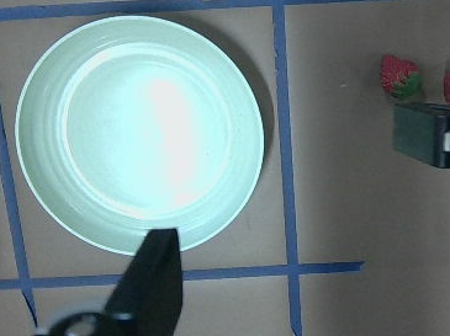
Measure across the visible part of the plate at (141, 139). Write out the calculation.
Physical span: about 19.8 cm
Edge pixels: (16, 135), (263, 135)
Span in the image = 263 - 16 = 247 px
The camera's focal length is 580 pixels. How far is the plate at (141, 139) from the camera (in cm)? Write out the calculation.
Distance = focal length * physical span / span in the image = 580 * 19.8 / 247 = 46.5 cm
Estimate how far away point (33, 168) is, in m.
0.47
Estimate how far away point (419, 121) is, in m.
0.29
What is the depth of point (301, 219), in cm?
50.5
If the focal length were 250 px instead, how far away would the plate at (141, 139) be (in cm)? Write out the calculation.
Distance = focal length * physical span / span in the image = 250 * 19.8 / 247 = 20.0 cm
